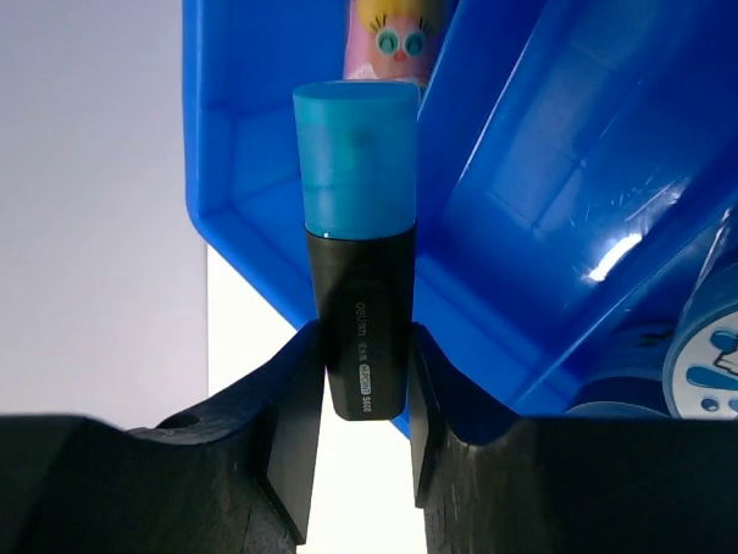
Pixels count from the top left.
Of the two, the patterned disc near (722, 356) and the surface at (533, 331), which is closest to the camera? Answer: the patterned disc near (722, 356)
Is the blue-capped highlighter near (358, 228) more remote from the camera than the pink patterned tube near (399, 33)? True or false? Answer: false
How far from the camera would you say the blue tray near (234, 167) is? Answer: 22.5 cm
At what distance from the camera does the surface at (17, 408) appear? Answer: 40.2 cm
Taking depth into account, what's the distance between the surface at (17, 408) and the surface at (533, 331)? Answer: 41.6 cm
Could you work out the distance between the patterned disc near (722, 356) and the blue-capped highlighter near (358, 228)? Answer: 9.0 cm
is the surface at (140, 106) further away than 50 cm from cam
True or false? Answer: false
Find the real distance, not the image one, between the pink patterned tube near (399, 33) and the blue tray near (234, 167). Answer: 10.2 cm
